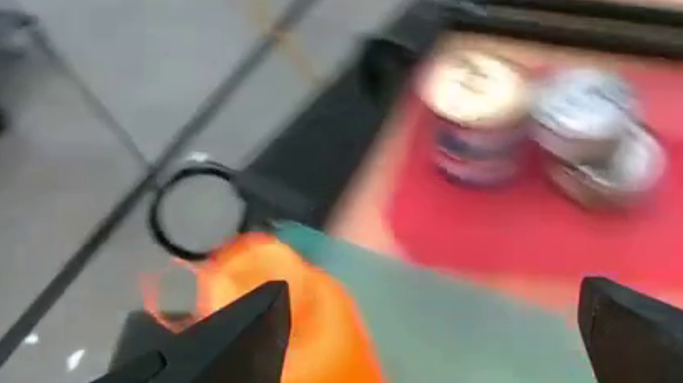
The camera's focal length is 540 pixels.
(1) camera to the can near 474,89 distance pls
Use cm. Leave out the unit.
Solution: 42.5
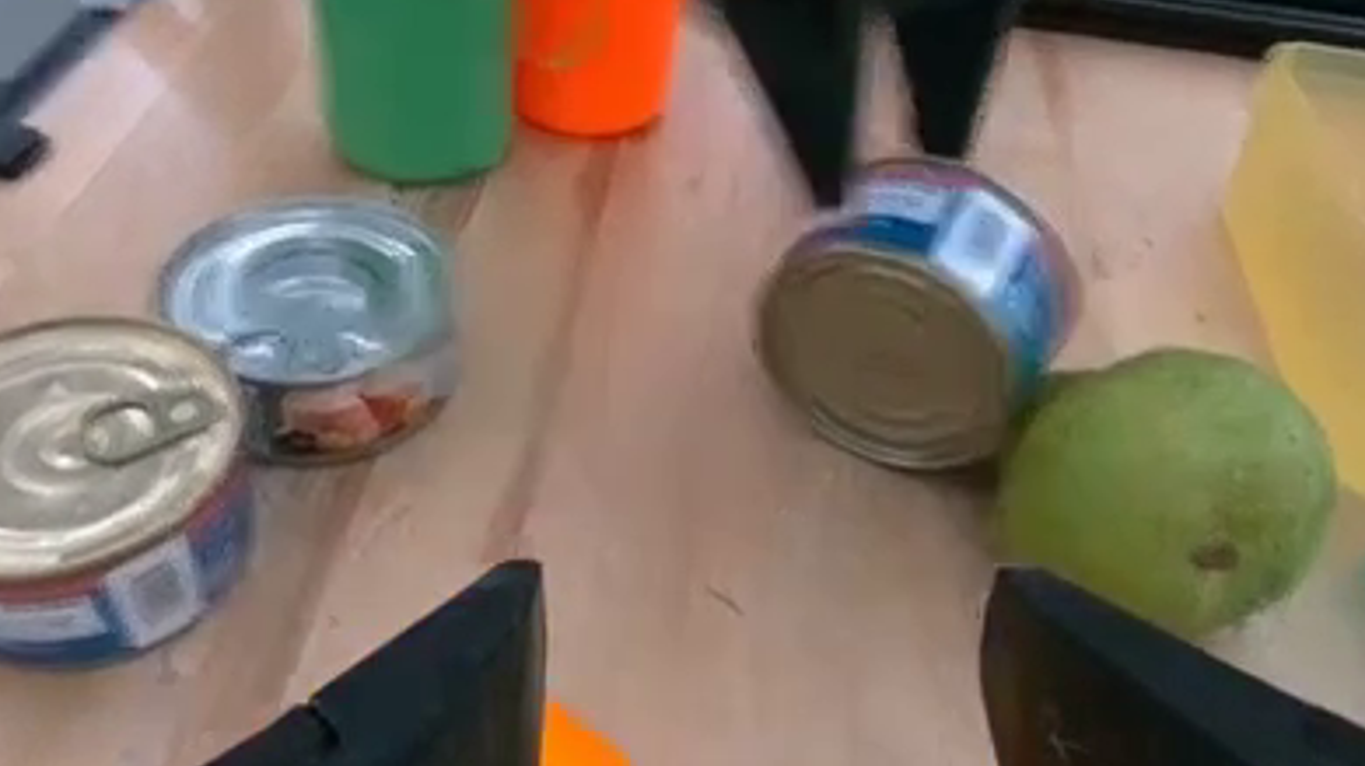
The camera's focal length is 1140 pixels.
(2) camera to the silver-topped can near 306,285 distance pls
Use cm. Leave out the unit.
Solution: 33.0
